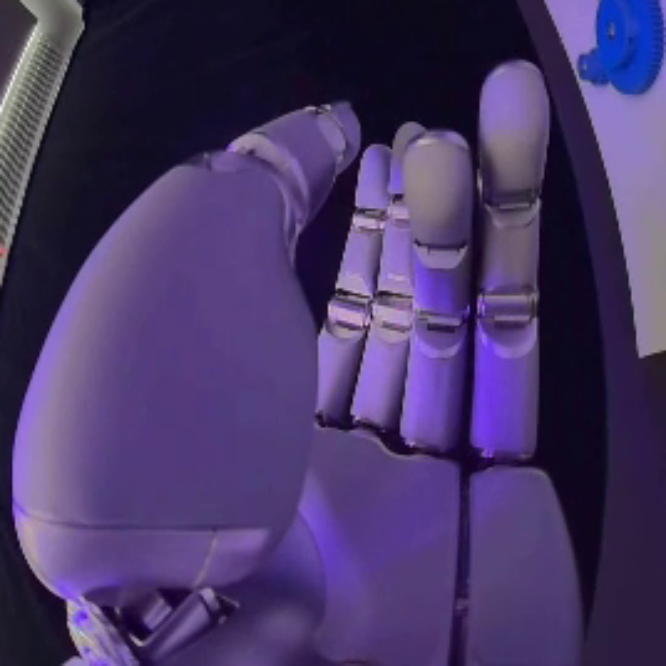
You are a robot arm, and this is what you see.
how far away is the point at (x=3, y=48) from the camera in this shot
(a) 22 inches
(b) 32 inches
b
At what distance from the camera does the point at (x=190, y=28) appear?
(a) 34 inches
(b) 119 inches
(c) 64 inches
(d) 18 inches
a
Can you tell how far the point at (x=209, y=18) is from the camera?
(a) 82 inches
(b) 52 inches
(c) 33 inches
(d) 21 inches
c
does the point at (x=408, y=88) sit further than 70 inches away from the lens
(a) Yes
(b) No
b
